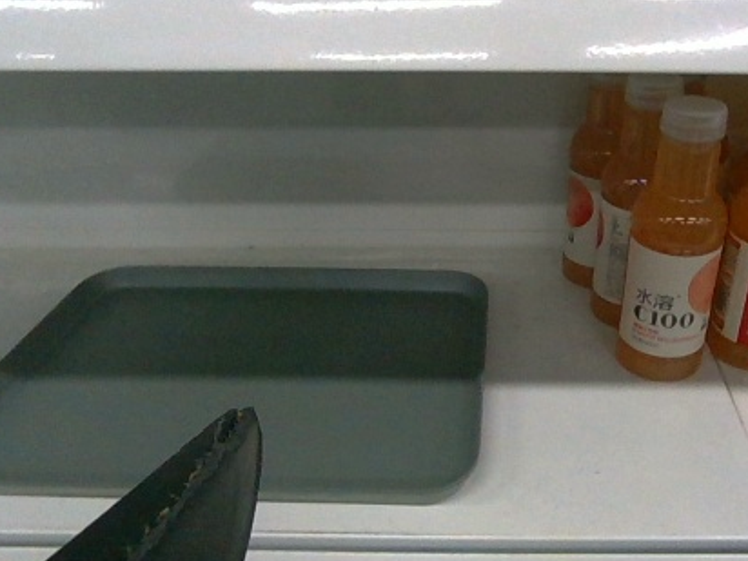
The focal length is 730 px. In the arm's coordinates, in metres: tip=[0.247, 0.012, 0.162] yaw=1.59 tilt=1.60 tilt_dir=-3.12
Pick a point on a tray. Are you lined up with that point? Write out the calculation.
Tray: at (391, 423)
Going straight down, the gripper lands: below the picture
Gap right in the picture ≈ -0.072 m
Gap up in the picture ≈ 0.291 m
Picture right, in the arm's axes = (cos(yaw), sin(yaw)) = (cos(1.59), sin(1.59)) = (-0.019, 1.000)
Picture up, in the arm's axes = (-sin(yaw), cos(yaw)) = (-1.000, -0.019)
Move = gap right · picture right + gap up · picture up = -0.072 · (-0.019, 1.000) + 0.291 · (-1.000, -0.019) = (-0.290, -0.078) m
Target = tip + move = (0.247, 0.012) + (-0.290, -0.078) = (-0.043, -0.066) m
Length of the move = √((-0.290)² + (-0.078)²) = 0.300 m
Lined up (within 0.02 m)? 0.300 ≥ 0.02, so no
